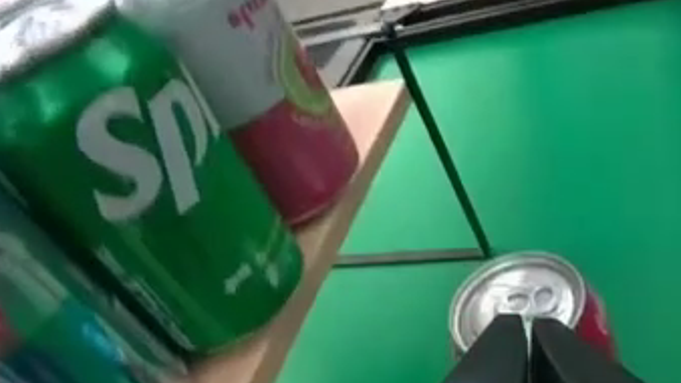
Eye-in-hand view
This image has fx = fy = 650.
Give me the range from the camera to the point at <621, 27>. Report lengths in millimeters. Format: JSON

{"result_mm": 587}

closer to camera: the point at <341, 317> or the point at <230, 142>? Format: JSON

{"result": "point at <230, 142>"}

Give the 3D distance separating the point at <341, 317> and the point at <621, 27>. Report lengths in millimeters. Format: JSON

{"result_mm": 379}

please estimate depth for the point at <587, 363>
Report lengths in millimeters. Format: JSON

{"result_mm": 79}

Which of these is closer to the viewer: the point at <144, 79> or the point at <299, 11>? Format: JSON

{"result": "point at <144, 79>"}

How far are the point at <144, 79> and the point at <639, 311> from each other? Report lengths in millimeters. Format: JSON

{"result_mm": 290}

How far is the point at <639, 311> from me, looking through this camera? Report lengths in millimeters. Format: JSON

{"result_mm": 353}

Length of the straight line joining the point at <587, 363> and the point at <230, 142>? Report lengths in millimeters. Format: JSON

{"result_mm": 181}

